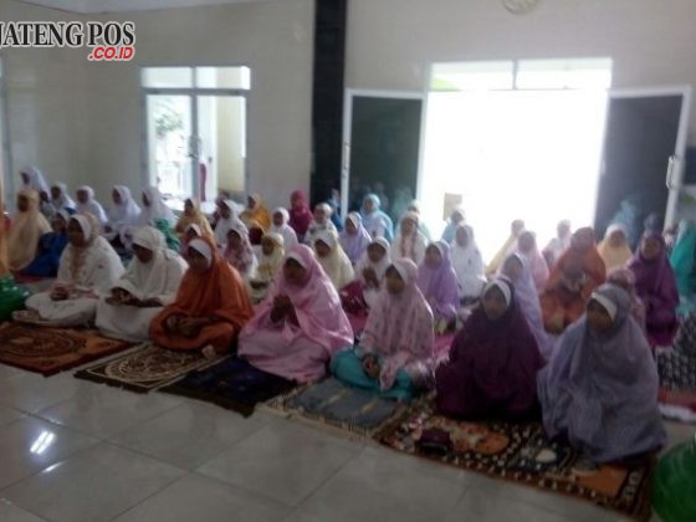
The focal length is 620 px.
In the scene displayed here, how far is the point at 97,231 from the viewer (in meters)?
4.91

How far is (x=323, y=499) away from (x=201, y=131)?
24.9 ft

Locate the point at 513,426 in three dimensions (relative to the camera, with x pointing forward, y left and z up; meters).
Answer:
(3.04, -0.81, -0.81)

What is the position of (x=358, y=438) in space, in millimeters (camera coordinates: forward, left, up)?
(2904, -50, -825)

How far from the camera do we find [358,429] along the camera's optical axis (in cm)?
295

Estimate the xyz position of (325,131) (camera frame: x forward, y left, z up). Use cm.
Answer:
(792, 29, 165)

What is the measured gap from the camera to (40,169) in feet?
30.5

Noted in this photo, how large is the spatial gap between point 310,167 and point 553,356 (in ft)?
18.5

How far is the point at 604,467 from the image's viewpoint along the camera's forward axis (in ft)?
8.68

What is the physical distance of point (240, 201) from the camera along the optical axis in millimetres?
9190

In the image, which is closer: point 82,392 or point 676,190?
point 82,392

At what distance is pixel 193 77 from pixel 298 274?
20.5 feet

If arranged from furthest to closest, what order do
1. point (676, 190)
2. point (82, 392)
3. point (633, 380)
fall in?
point (676, 190)
point (82, 392)
point (633, 380)

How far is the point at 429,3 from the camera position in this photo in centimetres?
714

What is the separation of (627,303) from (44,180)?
26.5 feet

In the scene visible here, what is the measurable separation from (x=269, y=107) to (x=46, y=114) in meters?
3.53

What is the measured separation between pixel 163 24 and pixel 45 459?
7.90 meters

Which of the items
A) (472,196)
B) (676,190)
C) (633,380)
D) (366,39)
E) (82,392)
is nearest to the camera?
(633,380)

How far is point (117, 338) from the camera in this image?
4212mm

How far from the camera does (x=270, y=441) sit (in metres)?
2.86

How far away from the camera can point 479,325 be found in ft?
10.6

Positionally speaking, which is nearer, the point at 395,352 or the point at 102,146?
the point at 395,352

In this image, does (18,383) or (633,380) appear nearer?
(633,380)
